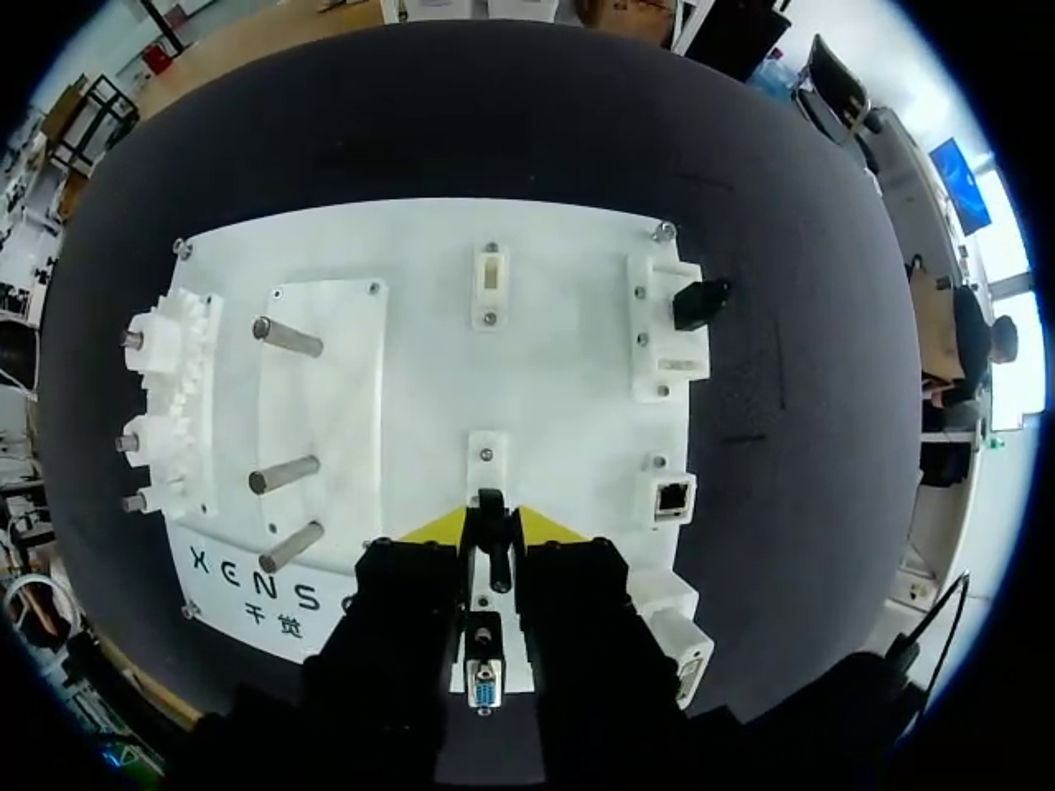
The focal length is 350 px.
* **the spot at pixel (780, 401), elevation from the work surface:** 0.000 m
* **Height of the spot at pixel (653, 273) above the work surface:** 0.028 m
